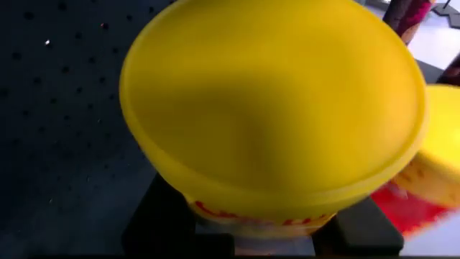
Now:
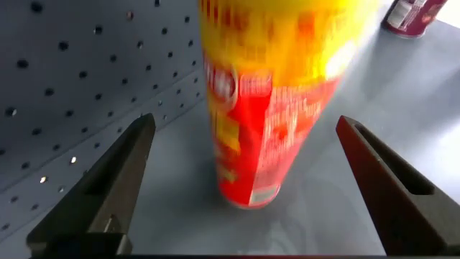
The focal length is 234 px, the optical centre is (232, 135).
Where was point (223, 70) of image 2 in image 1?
moved
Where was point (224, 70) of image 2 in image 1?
moved
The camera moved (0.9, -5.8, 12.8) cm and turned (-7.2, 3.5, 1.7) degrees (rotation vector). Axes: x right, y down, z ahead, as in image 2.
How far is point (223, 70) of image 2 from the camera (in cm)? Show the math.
Same point in image 1: it moved, so can't triangulate
Depth ≈ 9.8 cm
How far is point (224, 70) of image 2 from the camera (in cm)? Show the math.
Same point in image 1: it moved, so can't triangulate
Depth ≈ 9.8 cm
